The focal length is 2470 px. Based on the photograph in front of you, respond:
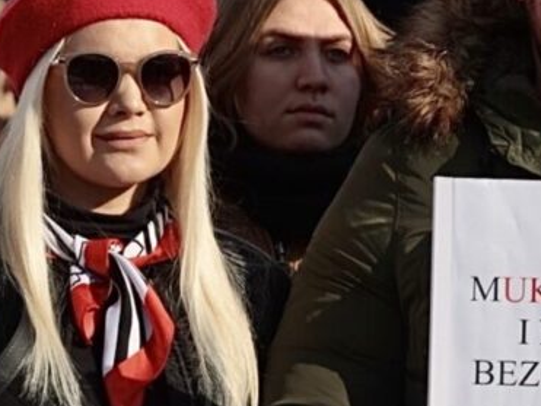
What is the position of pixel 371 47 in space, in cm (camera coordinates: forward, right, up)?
(555, 22, 35)

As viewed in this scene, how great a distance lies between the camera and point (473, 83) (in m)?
4.32

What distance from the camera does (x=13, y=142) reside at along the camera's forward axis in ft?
14.6

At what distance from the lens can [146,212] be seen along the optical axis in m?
4.50

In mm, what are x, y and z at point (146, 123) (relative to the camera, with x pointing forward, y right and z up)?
(4443, -222, 143)

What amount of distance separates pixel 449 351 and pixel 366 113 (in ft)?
5.41

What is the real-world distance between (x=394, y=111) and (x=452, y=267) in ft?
1.47

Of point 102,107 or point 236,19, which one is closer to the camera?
point 102,107

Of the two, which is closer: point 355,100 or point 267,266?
point 267,266

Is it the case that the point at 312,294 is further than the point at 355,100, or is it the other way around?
the point at 355,100

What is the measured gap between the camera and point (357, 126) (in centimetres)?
554

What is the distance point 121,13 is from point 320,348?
2.36ft

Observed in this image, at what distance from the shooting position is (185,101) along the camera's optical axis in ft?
14.9

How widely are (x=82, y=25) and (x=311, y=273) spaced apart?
2.06 feet

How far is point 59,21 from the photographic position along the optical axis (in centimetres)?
448

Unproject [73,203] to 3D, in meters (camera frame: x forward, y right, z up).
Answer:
(4.49, -0.36, 0.00)

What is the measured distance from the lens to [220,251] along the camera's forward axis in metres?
4.56

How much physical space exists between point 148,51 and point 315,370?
2.18 feet

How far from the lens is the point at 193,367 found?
4.33 meters

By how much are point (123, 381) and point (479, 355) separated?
2.20 ft

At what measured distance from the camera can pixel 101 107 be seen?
14.6 ft
